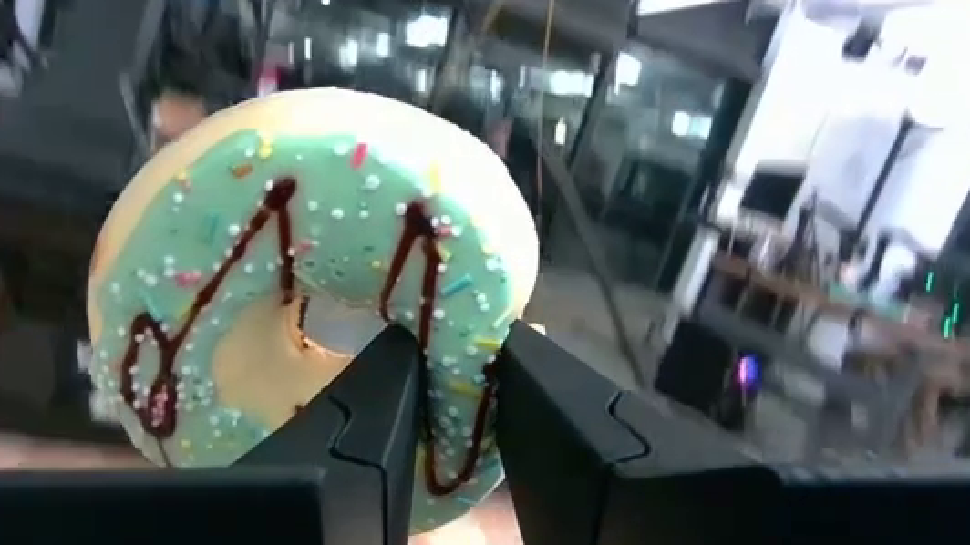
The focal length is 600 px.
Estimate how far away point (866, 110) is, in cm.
332.4
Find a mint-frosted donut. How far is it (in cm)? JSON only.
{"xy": [325, 194], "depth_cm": 8.7}
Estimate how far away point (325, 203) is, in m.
0.088
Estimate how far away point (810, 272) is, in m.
3.098
